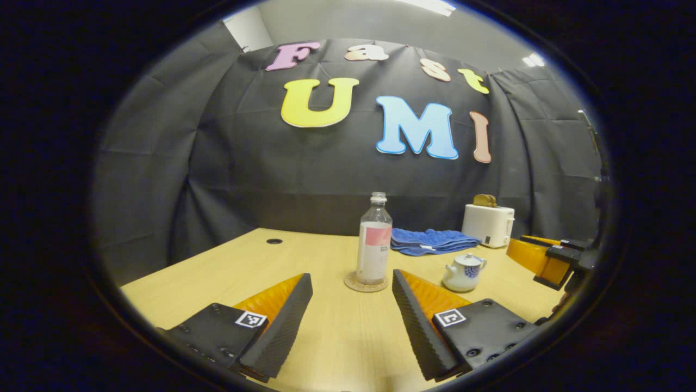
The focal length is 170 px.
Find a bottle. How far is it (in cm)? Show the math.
Pixel: (376, 221)
Edges: (359, 237), (390, 240)
Size in the image = √((390 − 359)² + (240 − 237)²) = 31 px
Physical size ≈ 5.6 cm
Depth = focal length × physical size / size in the image = 170 × 5.6 / 31 = 30.7 cm
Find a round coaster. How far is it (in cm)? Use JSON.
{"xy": [351, 282], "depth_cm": 32.5}
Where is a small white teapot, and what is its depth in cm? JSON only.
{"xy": [460, 279], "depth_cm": 25.0}
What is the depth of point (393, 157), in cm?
65.8
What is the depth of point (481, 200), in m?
0.59
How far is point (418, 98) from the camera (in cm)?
65.0
